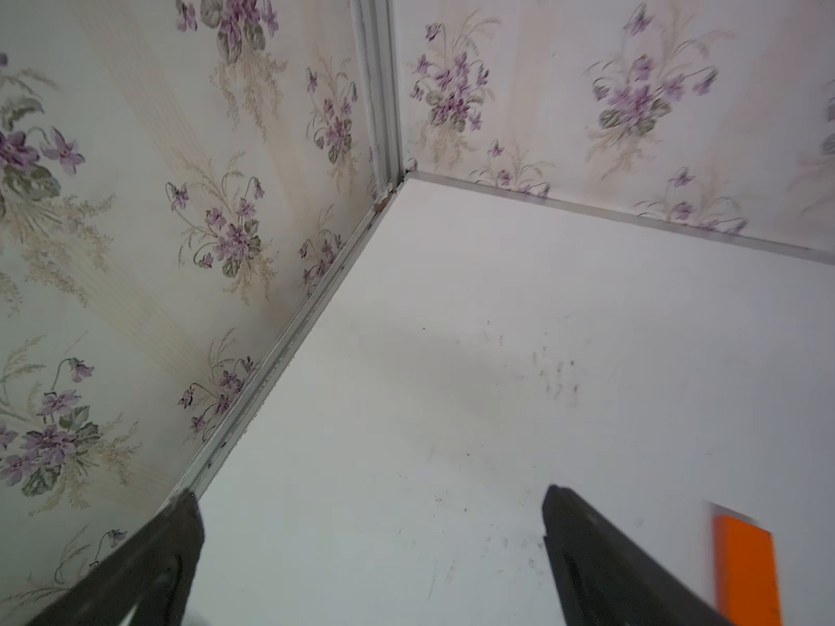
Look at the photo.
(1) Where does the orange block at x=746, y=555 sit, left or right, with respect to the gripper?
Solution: Right
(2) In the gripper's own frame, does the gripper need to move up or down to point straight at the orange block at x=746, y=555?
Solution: Down
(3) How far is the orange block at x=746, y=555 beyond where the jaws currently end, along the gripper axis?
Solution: Approx. 89 mm
